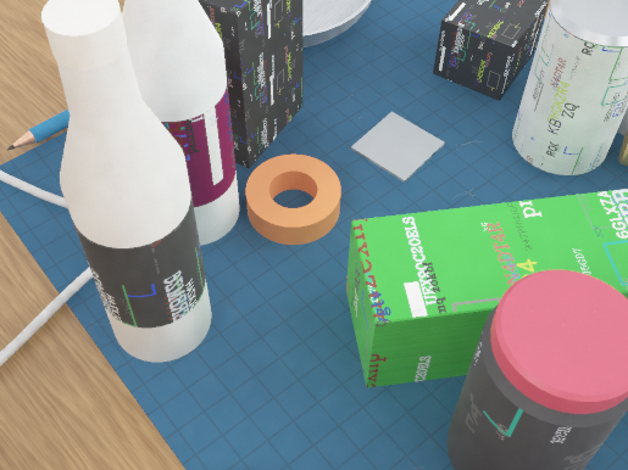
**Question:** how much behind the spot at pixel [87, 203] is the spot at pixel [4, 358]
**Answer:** 10.7 cm, approximately.

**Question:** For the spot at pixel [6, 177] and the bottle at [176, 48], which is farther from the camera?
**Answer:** The spot at pixel [6, 177] sits farther back.

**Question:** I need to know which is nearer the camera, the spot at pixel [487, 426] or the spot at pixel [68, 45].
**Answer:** Looks like the spot at pixel [68, 45].

